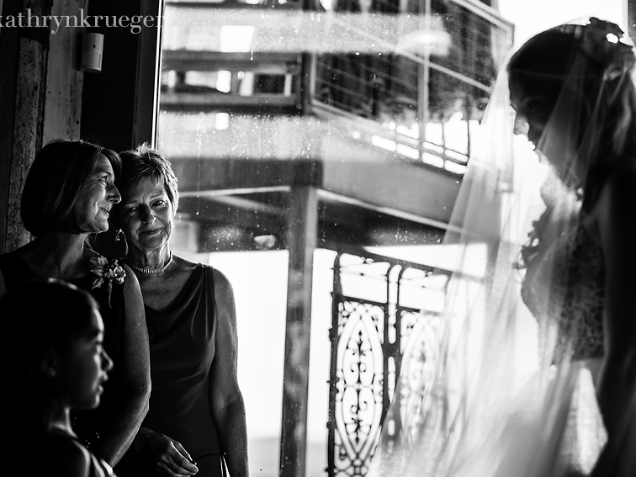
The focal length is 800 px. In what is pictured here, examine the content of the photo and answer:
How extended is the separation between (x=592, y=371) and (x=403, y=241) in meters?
1.41

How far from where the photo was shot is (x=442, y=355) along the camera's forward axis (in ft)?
5.17

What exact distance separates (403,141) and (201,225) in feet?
2.57

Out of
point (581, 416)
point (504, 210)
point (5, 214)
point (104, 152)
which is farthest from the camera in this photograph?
point (5, 214)

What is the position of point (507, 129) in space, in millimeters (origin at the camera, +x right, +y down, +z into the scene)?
(402, -232, 1695)

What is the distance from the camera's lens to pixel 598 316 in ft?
4.53

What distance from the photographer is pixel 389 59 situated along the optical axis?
284 centimetres

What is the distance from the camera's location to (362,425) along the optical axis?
2.69 m

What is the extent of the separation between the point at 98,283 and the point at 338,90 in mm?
1347

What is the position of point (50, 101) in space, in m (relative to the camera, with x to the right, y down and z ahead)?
(-0.87, -0.44, 2.60)

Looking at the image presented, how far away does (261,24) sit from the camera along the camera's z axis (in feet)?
9.57

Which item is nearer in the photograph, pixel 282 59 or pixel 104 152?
pixel 104 152

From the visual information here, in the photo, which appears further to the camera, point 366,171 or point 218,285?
point 366,171

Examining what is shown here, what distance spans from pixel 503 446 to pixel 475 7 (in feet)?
5.60

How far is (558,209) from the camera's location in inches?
59.4

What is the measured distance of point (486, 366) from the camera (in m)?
1.51

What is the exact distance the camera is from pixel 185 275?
6.90ft

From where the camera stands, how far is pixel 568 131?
1.48 metres

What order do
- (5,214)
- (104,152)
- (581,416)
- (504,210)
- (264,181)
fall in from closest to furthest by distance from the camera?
(581,416) < (504,210) < (104,152) < (5,214) < (264,181)

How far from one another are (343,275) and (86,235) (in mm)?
1069

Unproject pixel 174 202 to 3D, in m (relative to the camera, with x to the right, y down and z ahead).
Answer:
(-0.38, -0.09, 2.10)

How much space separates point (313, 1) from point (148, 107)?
0.73 m

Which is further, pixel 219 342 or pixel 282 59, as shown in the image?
pixel 282 59
